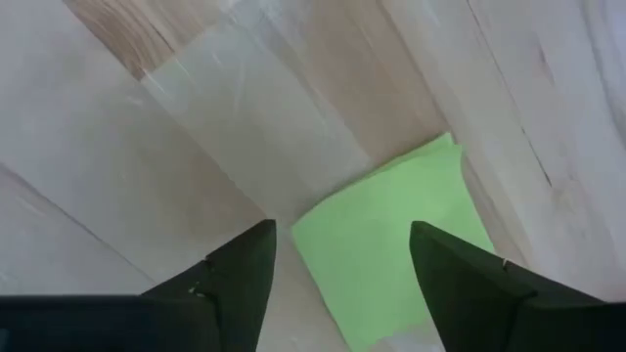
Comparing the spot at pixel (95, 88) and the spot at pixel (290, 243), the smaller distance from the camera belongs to the spot at pixel (95, 88).
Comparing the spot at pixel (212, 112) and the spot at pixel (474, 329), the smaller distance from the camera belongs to the spot at pixel (474, 329).
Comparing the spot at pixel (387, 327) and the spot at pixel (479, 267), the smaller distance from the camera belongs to the spot at pixel (479, 267).
